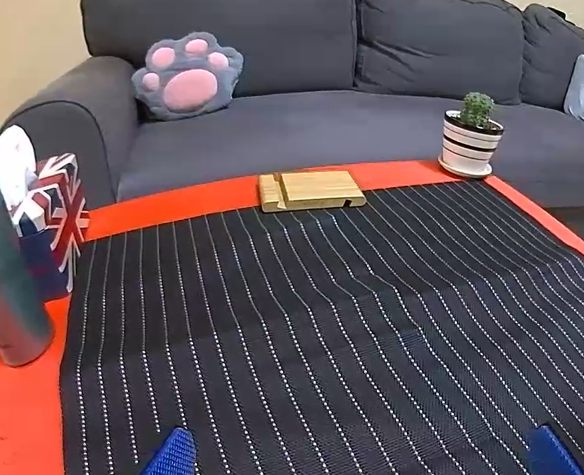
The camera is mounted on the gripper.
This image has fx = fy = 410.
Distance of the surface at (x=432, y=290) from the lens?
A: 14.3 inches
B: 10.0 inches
A
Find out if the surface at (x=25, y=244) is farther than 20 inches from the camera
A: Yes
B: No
B
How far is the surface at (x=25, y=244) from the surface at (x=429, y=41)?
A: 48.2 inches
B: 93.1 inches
A
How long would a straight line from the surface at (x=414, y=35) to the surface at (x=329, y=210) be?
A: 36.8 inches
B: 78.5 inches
A
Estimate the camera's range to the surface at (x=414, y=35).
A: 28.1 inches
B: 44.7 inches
B
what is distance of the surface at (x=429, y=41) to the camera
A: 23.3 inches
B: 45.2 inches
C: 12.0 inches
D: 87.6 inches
B
